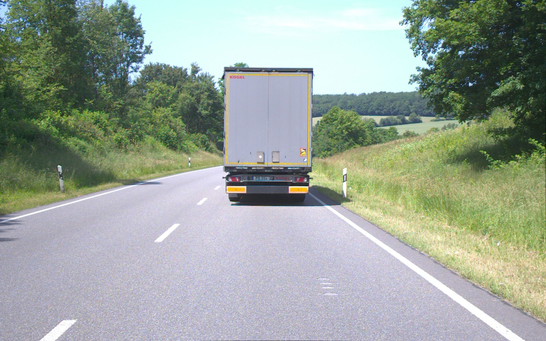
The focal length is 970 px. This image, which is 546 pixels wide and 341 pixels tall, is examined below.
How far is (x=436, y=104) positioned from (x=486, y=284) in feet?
102

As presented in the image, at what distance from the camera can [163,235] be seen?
1814 centimetres

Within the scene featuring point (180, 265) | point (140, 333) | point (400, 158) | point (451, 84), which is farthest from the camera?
point (400, 158)

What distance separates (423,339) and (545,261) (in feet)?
23.2

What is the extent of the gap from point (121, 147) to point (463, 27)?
1790 inches

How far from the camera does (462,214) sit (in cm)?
2202

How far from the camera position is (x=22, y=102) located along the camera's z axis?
71.1 metres

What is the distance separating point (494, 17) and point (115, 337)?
26.8m

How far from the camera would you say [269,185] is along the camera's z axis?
2831 cm

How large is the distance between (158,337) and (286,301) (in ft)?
7.69

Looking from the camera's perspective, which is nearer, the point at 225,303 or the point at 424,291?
the point at 225,303

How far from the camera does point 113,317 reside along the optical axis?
9.05m

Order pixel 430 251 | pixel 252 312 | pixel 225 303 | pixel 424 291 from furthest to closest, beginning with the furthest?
pixel 430 251
pixel 424 291
pixel 225 303
pixel 252 312

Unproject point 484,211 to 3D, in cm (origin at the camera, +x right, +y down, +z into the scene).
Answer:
(461, 95, 2105)

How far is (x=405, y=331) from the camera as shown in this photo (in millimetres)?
8580

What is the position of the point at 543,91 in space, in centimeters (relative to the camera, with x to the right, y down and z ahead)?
(878, -242, 3139)

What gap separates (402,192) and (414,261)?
17.3 meters

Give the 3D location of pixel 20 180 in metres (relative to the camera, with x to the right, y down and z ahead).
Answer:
(-9.69, 0.50, 37.63)

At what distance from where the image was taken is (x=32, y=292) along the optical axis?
10670 millimetres

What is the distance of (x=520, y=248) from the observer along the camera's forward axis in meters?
16.4

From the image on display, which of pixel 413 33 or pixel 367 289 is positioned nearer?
pixel 367 289

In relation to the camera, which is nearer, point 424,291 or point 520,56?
point 424,291

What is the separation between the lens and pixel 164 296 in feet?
34.5
